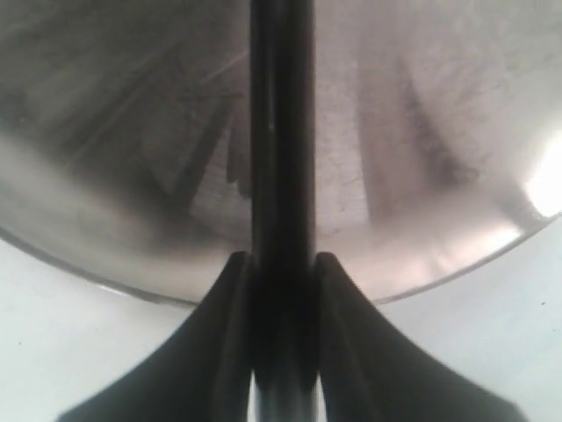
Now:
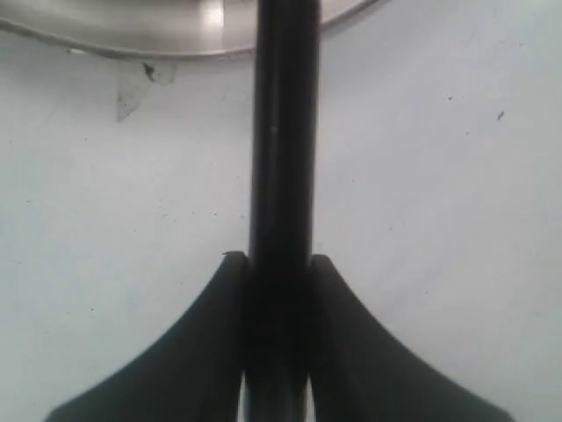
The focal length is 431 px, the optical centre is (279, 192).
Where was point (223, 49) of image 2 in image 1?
hidden
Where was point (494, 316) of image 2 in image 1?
out of view
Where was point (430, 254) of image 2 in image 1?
out of view
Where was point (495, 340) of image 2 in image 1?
out of view
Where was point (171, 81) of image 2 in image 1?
hidden
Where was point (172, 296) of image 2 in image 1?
out of view
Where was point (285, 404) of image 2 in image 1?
moved
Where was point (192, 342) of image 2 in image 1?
on the gripper
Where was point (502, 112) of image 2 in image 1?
out of view
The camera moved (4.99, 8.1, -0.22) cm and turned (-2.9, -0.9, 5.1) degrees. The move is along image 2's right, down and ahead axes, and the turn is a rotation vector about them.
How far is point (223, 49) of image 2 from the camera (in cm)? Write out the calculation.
In image 1: hidden, so can't triangulate
Estimated depth: about 15.5 cm
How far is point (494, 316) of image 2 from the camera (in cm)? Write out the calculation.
In image 1: out of view, so can't triangulate
Estimated depth: about 28.7 cm
